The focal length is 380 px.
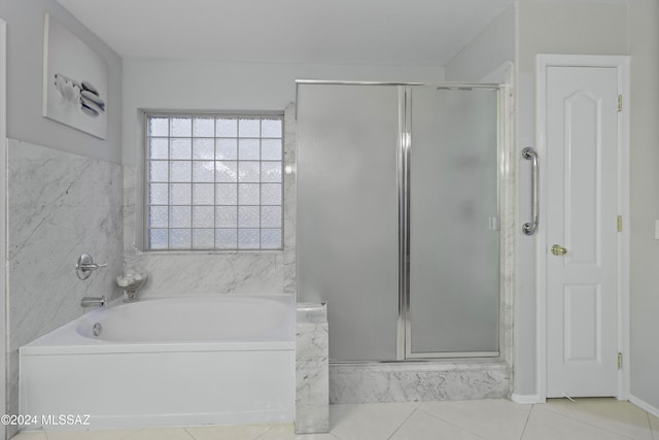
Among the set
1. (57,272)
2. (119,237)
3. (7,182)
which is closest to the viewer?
(7,182)

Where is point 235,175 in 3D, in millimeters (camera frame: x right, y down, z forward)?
(-813, -382, 3283)

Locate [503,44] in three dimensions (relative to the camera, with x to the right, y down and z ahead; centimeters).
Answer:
(108, -109, 236)

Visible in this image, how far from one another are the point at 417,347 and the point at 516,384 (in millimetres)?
604

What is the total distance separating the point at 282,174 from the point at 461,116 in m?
1.56

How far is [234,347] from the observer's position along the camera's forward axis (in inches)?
77.5

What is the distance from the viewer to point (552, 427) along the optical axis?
1.98 metres

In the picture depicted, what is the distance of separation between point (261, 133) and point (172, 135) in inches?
29.6

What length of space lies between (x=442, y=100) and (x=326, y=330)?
1.50 metres

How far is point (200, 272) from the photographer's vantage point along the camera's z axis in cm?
311

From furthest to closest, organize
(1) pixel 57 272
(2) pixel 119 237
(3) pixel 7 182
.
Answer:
(2) pixel 119 237
(1) pixel 57 272
(3) pixel 7 182

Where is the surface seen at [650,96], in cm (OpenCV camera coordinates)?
(179, -69, 212)

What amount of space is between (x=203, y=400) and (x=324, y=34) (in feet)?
7.88

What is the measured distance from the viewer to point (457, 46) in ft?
9.41

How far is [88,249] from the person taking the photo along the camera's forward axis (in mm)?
2535

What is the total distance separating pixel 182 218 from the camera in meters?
3.27

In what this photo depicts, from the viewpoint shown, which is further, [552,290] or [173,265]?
[173,265]

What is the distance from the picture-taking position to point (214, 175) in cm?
327

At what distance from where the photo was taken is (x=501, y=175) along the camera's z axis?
232 centimetres

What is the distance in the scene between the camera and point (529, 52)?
7.30 feet

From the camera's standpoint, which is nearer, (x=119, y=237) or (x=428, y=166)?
(x=428, y=166)

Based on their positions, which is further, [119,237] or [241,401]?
[119,237]

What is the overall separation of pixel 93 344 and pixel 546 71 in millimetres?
2914
